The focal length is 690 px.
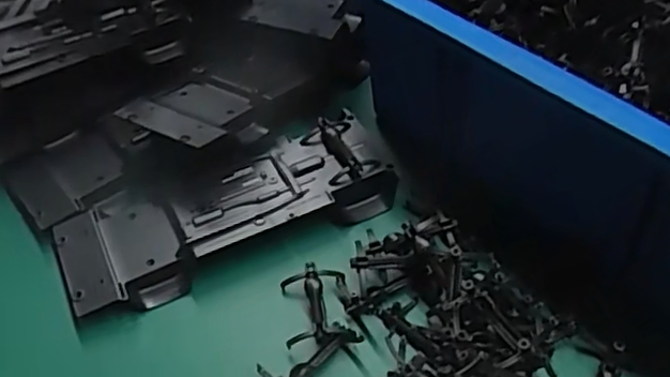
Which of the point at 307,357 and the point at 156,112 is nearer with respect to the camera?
the point at 307,357

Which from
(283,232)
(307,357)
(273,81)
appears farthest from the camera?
(273,81)

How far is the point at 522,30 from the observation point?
389mm

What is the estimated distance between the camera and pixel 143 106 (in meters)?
0.432

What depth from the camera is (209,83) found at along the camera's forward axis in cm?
46.0

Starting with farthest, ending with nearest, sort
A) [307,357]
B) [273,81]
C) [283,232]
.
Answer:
[273,81]
[283,232]
[307,357]

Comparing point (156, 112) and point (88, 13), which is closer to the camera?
point (156, 112)

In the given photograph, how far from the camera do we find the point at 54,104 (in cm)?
46.2

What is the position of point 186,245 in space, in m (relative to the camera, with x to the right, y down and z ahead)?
(-0.083, 0.032, 0.385)

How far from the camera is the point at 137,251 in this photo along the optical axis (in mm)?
388

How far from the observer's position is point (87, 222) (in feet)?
1.338

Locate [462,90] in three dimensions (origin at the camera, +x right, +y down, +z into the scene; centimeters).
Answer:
(7.7, -5.9, 41.5)

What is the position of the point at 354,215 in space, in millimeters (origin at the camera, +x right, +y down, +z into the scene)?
(12, 17, 420)

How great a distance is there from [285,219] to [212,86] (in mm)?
118

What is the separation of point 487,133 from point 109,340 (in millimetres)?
258

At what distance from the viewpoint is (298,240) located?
0.405m

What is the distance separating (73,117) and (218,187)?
5.18 inches

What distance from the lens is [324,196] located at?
0.406 m

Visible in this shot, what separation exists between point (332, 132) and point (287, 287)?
108 millimetres

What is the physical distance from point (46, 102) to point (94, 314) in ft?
0.553

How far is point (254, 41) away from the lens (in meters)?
0.468

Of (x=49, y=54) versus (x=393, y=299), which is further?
(x=49, y=54)

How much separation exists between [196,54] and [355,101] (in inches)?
4.55
